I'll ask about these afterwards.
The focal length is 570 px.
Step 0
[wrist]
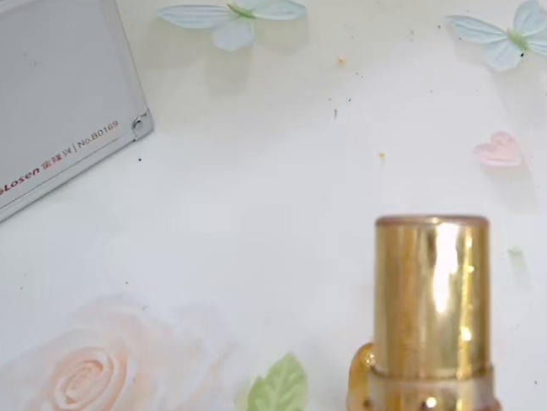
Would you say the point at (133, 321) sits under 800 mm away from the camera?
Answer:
Yep
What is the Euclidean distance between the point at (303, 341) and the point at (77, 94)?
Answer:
188 mm
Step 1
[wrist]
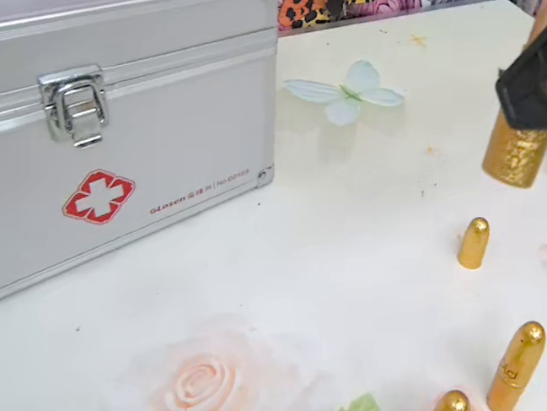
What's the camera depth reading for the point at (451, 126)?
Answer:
541 mm
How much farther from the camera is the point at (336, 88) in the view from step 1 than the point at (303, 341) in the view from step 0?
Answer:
260 mm
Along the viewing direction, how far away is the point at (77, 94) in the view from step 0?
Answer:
374 mm
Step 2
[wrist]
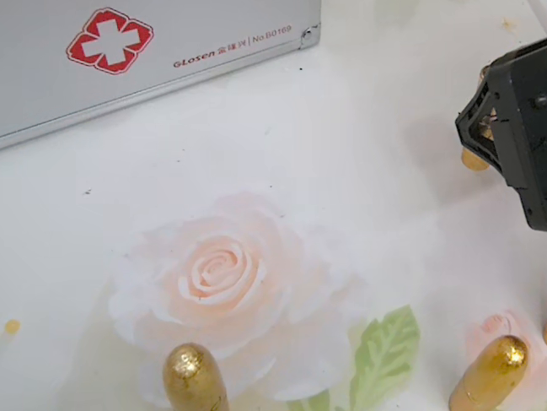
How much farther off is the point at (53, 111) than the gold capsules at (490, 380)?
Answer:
127 mm
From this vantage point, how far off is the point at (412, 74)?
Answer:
385 mm
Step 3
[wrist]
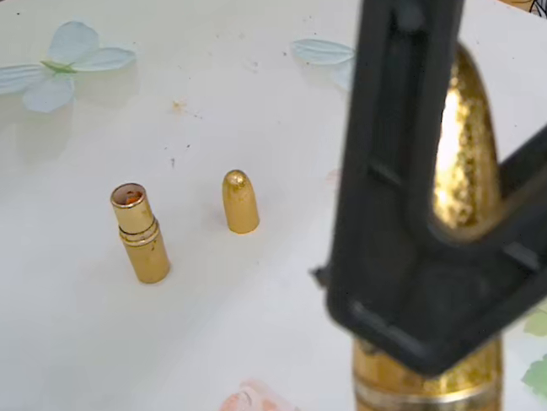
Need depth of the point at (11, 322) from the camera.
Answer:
359 mm
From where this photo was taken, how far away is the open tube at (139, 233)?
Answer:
337 mm
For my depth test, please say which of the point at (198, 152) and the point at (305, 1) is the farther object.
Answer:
The point at (305, 1)
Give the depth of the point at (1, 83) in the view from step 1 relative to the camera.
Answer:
323 mm
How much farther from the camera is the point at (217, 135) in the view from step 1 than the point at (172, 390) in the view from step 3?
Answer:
97 mm
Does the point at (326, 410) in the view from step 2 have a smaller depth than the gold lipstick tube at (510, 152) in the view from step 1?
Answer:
Nope
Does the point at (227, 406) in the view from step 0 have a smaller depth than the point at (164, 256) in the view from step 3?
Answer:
Yep
